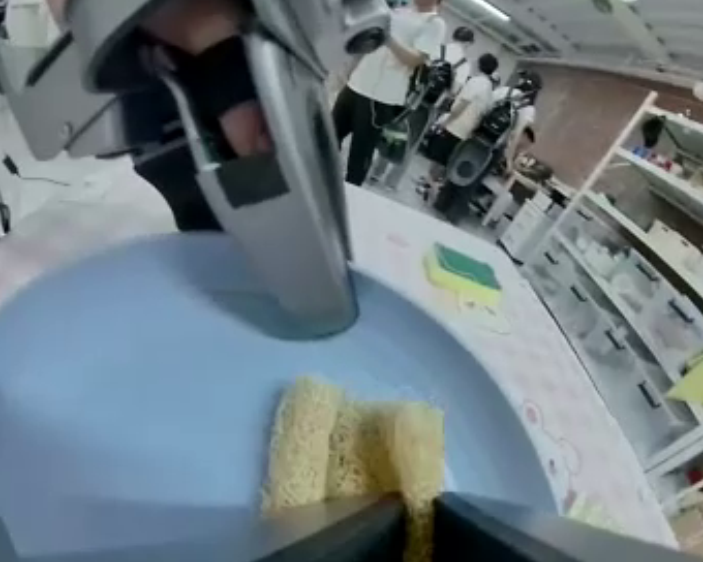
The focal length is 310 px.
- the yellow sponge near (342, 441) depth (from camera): 11.4 cm
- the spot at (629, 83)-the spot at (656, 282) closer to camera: the spot at (656, 282)
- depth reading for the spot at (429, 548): 7.7 cm
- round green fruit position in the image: no round green fruit in this image
